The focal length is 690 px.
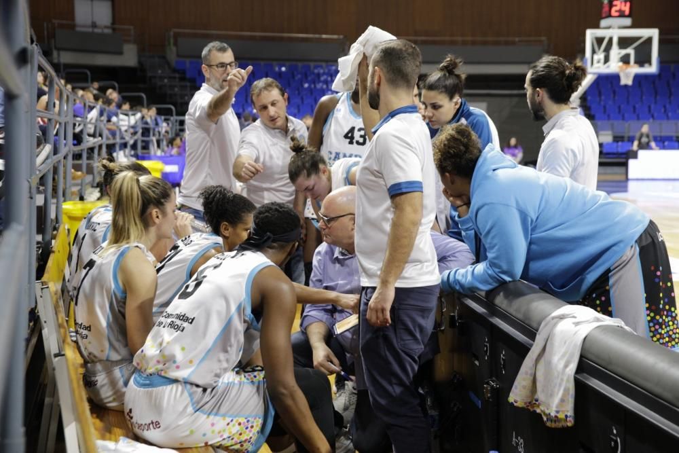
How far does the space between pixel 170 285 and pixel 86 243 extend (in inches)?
25.3

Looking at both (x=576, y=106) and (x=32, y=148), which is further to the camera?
(x=576, y=106)

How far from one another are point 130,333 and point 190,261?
0.42 meters

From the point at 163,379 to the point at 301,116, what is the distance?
62.7ft

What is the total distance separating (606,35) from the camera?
680 inches

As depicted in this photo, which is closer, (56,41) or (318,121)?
(318,121)

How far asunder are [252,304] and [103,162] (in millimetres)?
1791

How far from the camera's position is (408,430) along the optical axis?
95.3 inches

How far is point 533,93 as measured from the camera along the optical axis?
3424 mm

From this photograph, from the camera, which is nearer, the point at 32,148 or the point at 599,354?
the point at 599,354

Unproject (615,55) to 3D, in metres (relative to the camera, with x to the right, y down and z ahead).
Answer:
(6.82, -4.23, 17.17)

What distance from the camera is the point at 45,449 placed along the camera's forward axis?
221 cm

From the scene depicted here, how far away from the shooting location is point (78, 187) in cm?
733

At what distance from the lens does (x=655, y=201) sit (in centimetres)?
1245

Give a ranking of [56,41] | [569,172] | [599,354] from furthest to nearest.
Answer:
[56,41]
[569,172]
[599,354]

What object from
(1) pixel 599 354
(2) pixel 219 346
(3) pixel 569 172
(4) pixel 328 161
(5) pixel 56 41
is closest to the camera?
(1) pixel 599 354

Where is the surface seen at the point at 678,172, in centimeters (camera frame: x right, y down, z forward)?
(910, -146, 1866)

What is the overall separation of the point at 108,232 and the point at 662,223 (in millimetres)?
8465

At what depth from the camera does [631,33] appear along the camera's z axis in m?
17.6

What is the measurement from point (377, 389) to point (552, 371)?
740mm

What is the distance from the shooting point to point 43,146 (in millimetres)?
3121

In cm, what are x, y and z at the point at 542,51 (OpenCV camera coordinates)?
(615, -530, 2109)

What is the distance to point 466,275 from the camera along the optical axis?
8.42ft
